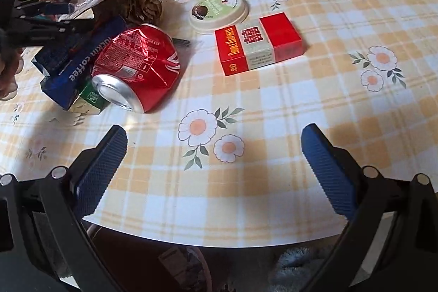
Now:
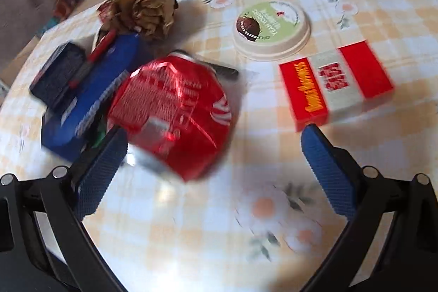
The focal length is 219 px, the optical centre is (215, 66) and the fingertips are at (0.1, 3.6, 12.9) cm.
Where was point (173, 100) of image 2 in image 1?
[140, 55]
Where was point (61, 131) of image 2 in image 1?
[58, 79]
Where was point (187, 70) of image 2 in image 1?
[151, 34]
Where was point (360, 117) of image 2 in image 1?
[275, 65]
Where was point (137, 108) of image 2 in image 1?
[115, 60]
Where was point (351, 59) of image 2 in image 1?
[267, 24]
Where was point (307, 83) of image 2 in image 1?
[231, 39]
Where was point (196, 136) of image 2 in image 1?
[154, 78]
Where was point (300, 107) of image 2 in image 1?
[225, 54]
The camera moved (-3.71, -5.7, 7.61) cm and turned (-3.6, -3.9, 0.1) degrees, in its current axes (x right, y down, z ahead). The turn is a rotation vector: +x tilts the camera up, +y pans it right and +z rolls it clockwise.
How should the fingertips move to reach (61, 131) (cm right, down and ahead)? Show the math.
In image 1: (58, 79)
Lens distortion: too large to triangulate
Estimated depth ≈ 15.9 cm
Right of the camera ≈ -14.2 cm
Down from the camera ≈ 6.0 cm
From the fingertips = (right, down, depth) − fingertips = (-14.2, 6.0, 15.9) − (0.1, 3.6, 12.9) = (-14.3, 2.4, 3.0) cm
Is that point where the fingertips would close? no
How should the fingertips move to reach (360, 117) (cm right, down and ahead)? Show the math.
In image 1: (275, 65)
Lens distortion: too large to triangulate
Estimated depth ≈ 14.6 cm
Right of the camera ≈ 11.8 cm
Down from the camera ≈ 4.2 cm
From the fingertips = (right, down, depth) − fingertips = (11.8, 4.2, 14.6) − (0.1, 3.6, 12.9) = (11.7, 0.6, 1.7) cm
Is that point where the fingertips would close? no
